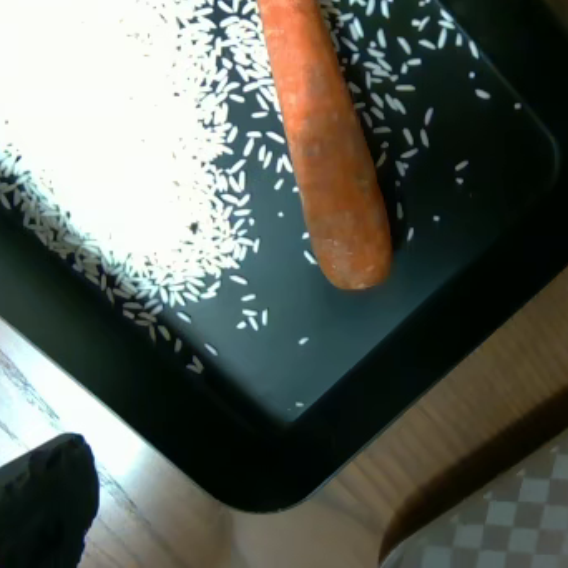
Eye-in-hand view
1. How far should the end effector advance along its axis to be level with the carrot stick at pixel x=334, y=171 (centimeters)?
~10.5 centimetres
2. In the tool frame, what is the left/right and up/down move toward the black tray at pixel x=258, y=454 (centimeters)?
3.3 centimetres to the left, 8.9 centimetres down
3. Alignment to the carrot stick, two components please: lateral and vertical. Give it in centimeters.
0.2 centimetres to the left, 2.3 centimetres up
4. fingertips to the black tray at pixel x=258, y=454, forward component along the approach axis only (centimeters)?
~9.1 centimetres
